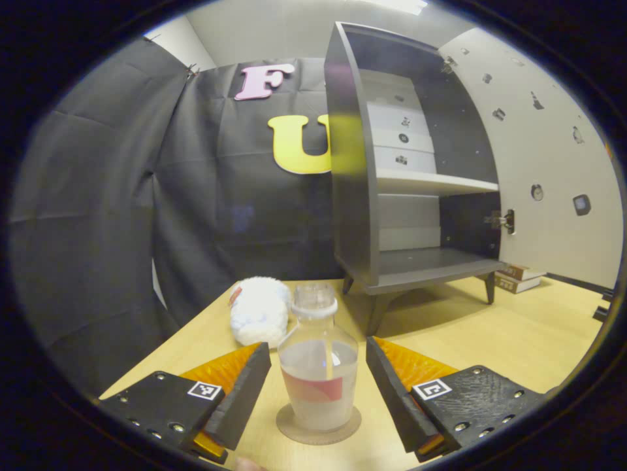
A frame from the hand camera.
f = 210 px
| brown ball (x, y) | No brown ball in view |
